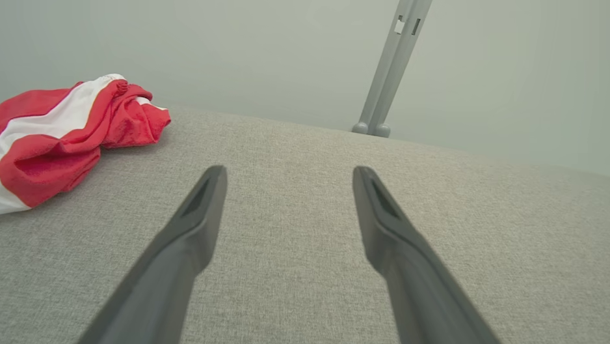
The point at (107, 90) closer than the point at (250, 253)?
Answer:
no
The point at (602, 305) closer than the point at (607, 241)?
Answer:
yes
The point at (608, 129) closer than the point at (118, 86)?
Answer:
no
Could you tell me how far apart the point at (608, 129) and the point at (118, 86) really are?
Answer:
Approximately 115.0 centimeters.
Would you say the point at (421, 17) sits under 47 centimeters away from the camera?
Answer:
no
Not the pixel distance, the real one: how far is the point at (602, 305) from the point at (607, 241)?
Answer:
approx 12.1 centimeters
